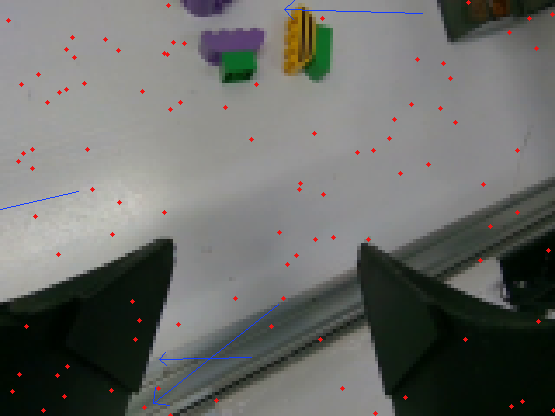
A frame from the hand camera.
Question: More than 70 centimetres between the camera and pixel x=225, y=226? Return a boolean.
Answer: false

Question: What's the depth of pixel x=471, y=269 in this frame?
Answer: about 45.0 centimetres

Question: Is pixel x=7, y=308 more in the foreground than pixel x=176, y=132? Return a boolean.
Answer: true

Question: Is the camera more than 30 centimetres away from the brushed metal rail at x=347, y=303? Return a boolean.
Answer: true

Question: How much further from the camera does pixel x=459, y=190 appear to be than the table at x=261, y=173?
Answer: about 8.4 centimetres

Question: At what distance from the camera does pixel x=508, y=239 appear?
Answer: about 49.3 centimetres

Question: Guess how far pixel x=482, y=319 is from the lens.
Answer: about 6.5 centimetres

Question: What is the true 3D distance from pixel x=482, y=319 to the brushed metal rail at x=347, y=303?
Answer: about 35.4 centimetres

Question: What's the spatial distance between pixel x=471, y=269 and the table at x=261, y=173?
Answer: about 31.1 centimetres

